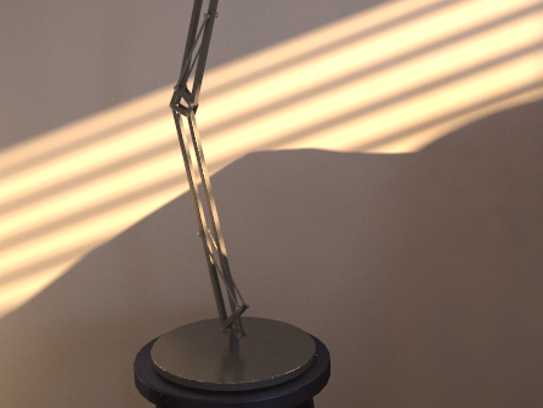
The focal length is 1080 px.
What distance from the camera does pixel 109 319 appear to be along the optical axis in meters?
2.15

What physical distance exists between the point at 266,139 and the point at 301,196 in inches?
5.0

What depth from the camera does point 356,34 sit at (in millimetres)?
1939

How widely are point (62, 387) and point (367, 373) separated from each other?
24.4 inches

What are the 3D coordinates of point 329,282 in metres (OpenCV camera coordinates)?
(0.11, 0.15, 2.08)

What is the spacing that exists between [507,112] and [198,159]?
22.8 inches

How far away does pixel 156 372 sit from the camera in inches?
70.3

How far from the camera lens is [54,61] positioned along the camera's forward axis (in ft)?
6.62

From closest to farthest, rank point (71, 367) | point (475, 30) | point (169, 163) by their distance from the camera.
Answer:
1. point (475, 30)
2. point (169, 163)
3. point (71, 367)

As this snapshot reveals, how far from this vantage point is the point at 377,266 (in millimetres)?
2055

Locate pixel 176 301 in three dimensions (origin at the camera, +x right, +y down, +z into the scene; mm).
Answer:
(-186, 192, 2124)

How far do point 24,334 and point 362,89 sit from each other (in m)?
0.84

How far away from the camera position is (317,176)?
2020 millimetres

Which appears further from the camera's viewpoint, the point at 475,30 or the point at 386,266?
the point at 386,266

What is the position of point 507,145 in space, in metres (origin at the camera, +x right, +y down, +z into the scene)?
(0.43, -0.11, 1.96)

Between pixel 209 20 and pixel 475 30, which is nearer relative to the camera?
pixel 209 20

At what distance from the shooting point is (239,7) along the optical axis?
1950 millimetres

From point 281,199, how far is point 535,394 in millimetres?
625

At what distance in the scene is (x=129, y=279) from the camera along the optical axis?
2.12m

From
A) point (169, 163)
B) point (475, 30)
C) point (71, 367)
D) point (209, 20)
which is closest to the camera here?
point (209, 20)

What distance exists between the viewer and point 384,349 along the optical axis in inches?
82.7

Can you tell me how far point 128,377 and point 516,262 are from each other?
2.64 feet
